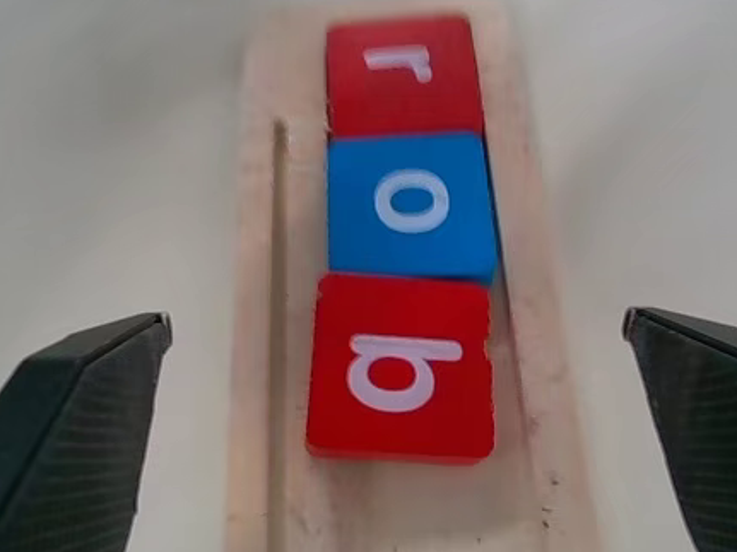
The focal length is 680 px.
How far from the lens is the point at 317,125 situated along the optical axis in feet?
0.529

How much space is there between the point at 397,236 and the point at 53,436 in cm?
8.5

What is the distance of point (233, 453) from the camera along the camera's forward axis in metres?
0.127

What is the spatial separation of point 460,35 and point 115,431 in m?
0.130

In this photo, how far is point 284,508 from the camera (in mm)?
123

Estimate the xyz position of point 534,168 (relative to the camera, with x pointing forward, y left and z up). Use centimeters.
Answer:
(15.3, -3.8, 2.4)

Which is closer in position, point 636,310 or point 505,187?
point 636,310

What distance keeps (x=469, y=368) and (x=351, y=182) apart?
4.9 cm

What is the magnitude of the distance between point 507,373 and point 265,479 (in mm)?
50

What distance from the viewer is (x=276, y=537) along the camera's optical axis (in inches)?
4.78

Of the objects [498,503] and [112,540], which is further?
[498,503]

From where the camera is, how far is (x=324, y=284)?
13.2 centimetres

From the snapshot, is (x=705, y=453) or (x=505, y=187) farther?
(x=505, y=187)

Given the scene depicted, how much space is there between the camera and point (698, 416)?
84mm

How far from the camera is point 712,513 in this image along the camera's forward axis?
0.081 m

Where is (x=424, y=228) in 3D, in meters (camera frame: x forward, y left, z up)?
(0.139, -0.012, 0.010)

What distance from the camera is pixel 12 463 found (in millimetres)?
61

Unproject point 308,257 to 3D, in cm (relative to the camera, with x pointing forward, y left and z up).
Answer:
(14.5, 1.3, 0.4)

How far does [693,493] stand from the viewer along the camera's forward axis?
8.6 cm
